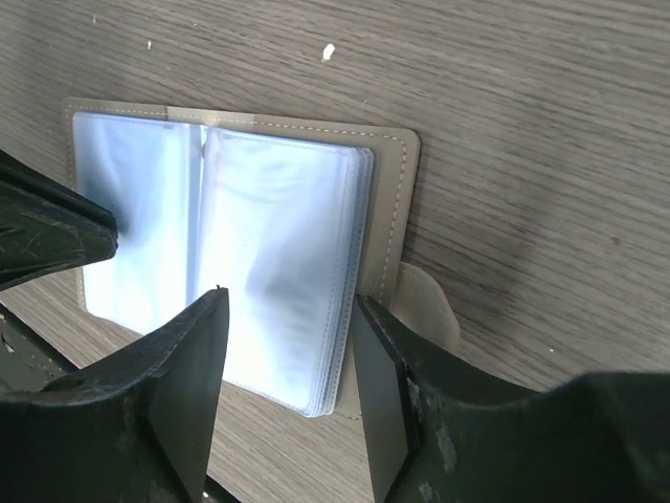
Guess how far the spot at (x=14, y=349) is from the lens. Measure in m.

0.261

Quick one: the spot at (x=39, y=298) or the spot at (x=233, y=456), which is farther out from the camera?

spot at (x=39, y=298)

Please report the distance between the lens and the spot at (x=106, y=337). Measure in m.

0.221

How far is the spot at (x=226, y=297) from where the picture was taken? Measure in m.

0.148

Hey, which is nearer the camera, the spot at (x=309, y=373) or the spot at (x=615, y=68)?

spot at (x=615, y=68)

